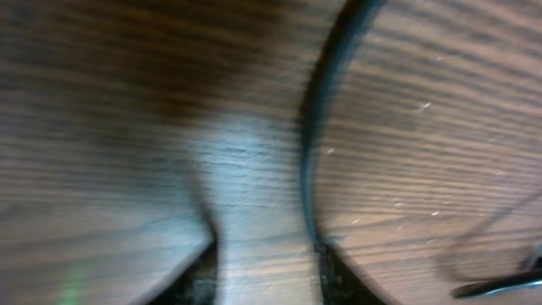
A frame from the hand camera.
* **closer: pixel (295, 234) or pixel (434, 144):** Pixel (434, 144).
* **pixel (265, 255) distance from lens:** 4.2 inches.
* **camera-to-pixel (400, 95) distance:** 2.4 inches.
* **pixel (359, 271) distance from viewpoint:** 5.4 inches.
